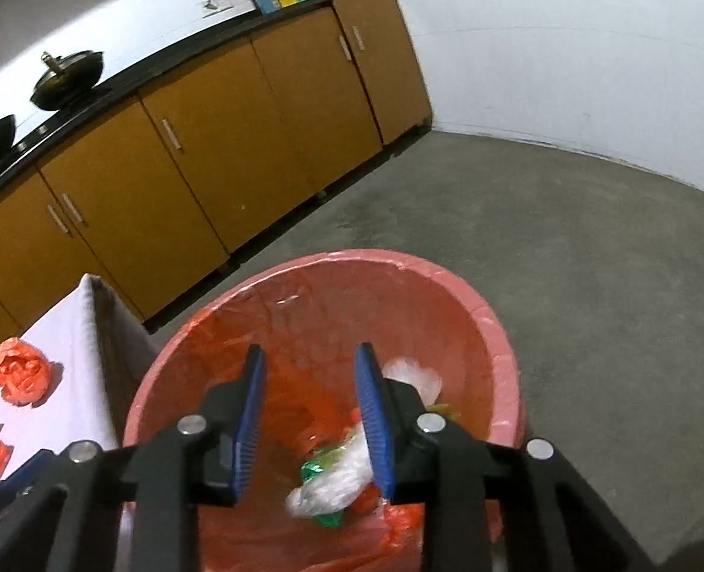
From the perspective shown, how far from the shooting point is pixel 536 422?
1.960 ft

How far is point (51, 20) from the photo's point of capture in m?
0.82

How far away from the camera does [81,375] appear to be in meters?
0.28

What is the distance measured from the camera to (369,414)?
9.8cm

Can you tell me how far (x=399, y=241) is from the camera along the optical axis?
1.13m

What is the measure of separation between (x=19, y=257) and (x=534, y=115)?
6.140ft

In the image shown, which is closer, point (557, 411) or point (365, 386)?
point (365, 386)

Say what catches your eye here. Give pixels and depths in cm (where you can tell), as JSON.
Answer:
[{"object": "grey floor", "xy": [612, 264], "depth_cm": 77.9}, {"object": "green bag", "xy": [317, 465]}, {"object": "red basket", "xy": [485, 329], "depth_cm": 21.1}]

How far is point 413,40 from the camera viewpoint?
135.2 cm

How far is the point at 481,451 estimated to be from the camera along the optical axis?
7.3cm

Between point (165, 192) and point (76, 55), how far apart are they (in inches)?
23.84

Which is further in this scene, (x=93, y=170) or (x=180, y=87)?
(x=180, y=87)

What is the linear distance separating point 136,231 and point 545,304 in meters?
1.17

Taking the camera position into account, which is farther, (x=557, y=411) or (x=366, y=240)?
(x=366, y=240)

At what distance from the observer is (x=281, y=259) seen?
4.113ft

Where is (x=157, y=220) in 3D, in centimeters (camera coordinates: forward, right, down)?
(102.6, -60.9, -20.3)

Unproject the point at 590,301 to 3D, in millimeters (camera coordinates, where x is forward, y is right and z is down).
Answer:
(736, 566, 43)

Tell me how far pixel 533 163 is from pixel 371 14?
865 millimetres
